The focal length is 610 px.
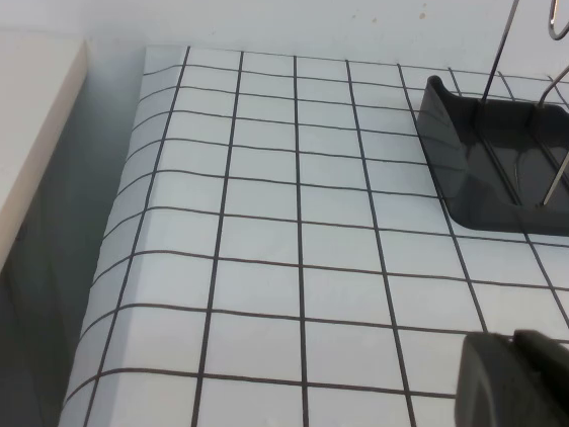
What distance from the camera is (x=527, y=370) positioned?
9.4 cm

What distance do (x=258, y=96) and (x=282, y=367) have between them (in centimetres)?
28.4

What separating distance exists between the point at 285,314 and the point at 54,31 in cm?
38.7

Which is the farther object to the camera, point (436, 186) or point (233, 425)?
point (436, 186)

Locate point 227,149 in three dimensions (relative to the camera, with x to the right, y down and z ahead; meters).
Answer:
(-0.042, -0.048, 0.452)

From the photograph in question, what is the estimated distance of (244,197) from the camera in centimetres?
40.9

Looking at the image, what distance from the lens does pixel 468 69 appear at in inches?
24.25

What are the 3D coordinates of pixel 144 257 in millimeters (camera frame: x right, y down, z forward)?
(-82, 26, 356)

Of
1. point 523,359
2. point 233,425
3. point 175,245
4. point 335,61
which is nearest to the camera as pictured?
point 523,359

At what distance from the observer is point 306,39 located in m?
0.589

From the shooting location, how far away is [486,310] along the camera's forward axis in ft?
1.138

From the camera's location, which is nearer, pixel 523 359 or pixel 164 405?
pixel 523 359

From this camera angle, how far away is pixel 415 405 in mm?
294

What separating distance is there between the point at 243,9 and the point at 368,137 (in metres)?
0.180

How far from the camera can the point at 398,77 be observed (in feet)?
1.916

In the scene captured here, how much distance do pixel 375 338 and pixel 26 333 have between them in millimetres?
455

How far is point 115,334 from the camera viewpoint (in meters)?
0.313

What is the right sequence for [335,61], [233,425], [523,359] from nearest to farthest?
[523,359] → [233,425] → [335,61]

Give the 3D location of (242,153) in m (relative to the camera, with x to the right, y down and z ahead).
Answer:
(-0.031, -0.045, 0.451)

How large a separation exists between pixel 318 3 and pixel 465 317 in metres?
0.344

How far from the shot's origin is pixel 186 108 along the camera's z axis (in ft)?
1.616

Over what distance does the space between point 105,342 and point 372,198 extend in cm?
20.2

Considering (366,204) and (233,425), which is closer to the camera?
(233,425)
